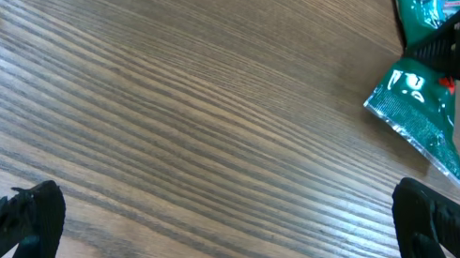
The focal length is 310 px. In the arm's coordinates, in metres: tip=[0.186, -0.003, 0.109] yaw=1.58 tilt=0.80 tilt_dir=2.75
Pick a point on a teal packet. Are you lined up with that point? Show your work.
Teal packet: pixel (410, 101)
Going straight down, the gripper lands at: (164, 183)
Error right in the picture ≈ 0.222 m
Error up in the picture ≈ 0.073 m
Picture right, in the arm's axes = (cos(yaw), sin(yaw)) = (cos(1.58), sin(1.58)) = (-0.009, 1.000)
Picture up, in the arm's axes = (-sin(yaw), cos(yaw)) = (-1.000, -0.009)
Move = error right × picture right + error up × picture up = 0.222 × (-0.009, 1.000) + 0.073 × (-1.000, -0.009) = (-0.075, 0.221) m
Target = tip + move = (0.186, -0.003) + (-0.075, 0.221) = (0.111, 0.218) m
Distance to move = √((-0.075)² + 0.221²) = 0.233 m
Lined up (within 0.02 m)? 0.233 ≥ 0.02, so no
